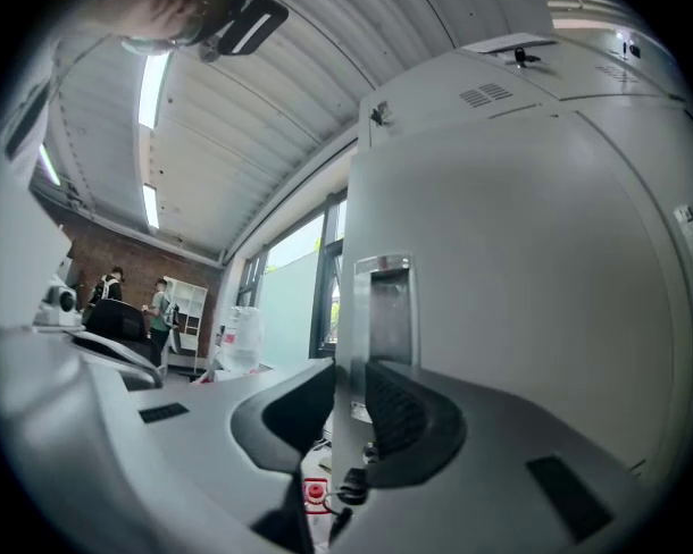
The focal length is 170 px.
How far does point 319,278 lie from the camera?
1.439 m

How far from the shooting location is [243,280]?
10.873 ft

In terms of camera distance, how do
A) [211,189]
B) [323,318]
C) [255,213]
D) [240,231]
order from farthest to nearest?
[240,231], [255,213], [211,189], [323,318]

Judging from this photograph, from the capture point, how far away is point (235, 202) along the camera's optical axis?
2.238m

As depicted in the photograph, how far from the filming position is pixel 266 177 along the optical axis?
1873 millimetres

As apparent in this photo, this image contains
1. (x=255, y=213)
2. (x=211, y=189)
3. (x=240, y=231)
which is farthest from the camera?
(x=240, y=231)

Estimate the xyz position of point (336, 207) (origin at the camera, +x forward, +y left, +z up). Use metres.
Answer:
(1.727, 0.104, 0.734)

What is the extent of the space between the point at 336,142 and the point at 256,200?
61.10 inches

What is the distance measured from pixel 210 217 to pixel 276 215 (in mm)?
1520

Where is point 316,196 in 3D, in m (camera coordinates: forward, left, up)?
(1.820, 0.344, 0.903)

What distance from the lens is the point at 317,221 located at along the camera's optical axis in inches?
76.25

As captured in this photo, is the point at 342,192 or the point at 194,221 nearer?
the point at 342,192

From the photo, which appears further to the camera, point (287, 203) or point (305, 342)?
point (287, 203)

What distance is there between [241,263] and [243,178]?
6.657 ft

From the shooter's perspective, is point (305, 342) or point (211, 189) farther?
point (211, 189)

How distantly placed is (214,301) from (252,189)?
117.01 inches

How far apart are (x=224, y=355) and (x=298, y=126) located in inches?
79.63

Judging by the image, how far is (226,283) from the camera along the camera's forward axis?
3.184m

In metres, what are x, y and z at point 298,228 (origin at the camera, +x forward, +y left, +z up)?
(2.224, 0.652, 0.648)

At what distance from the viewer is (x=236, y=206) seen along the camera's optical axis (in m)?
2.318

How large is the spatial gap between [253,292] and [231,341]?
72.76 inches

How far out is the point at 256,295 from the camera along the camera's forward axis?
2562mm

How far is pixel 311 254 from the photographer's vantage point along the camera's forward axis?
5.899 ft
